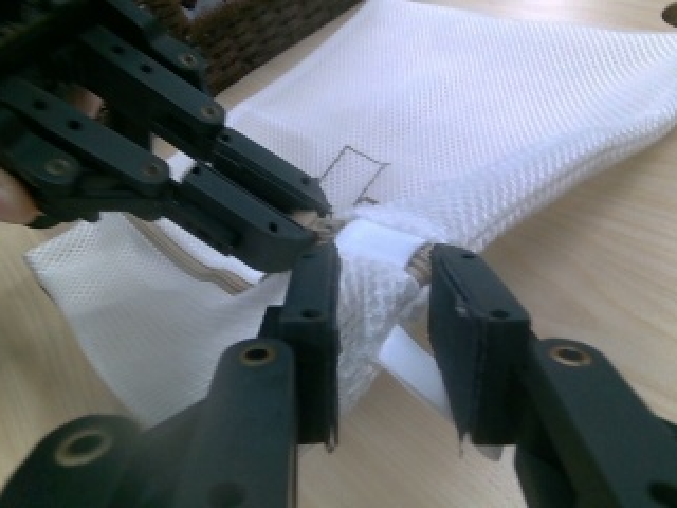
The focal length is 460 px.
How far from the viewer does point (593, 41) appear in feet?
1.039

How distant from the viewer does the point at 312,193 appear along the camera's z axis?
0.488 feet

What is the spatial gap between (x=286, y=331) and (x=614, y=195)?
226 millimetres

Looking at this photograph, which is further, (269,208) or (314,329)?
(269,208)

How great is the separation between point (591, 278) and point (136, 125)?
0.203 metres

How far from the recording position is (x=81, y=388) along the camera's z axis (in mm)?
236

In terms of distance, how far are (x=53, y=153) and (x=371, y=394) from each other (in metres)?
0.145

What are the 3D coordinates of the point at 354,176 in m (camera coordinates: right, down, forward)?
(0.010, -0.047, 0.282)

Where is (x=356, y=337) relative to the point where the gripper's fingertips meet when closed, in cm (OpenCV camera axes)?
(-0.6, 1.4, 0.0)

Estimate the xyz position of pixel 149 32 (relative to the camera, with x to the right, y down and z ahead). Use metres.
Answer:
(-0.062, -0.072, 0.149)

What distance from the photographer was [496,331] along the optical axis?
73 millimetres

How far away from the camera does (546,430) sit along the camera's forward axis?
6.3 centimetres

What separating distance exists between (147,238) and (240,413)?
0.787ft

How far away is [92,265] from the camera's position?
267mm

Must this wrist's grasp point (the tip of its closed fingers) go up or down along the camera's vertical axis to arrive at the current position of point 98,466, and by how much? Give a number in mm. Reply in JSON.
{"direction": "down", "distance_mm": 18}

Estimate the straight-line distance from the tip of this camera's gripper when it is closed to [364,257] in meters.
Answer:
0.023

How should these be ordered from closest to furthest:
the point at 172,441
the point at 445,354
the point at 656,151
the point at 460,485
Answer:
the point at 172,441, the point at 445,354, the point at 460,485, the point at 656,151

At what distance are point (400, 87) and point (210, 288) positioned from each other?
20.3cm

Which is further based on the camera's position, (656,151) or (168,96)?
(656,151)

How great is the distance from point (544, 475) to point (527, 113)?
26.7 cm

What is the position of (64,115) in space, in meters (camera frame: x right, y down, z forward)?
(-0.077, -0.039, 0.130)

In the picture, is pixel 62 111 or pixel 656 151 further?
pixel 656 151

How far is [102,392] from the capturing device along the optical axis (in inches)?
9.10

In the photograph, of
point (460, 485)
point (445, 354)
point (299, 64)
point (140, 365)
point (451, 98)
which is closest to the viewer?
point (445, 354)

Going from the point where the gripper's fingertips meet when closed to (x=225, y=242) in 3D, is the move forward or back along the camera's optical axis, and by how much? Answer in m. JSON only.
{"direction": "forward", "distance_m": 0.031}

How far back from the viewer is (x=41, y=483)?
50 millimetres

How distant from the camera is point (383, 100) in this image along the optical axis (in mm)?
332
